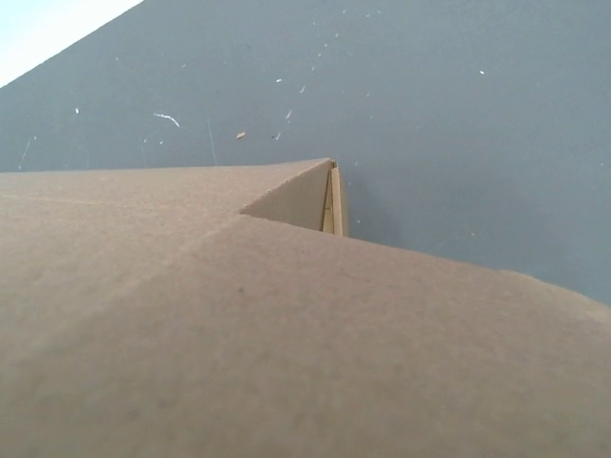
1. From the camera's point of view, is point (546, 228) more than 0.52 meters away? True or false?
false
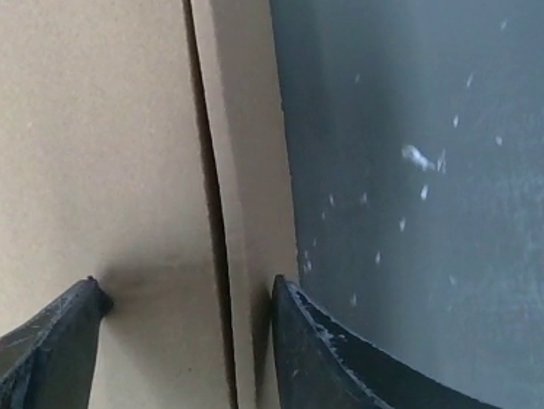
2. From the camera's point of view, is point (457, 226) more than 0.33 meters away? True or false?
false
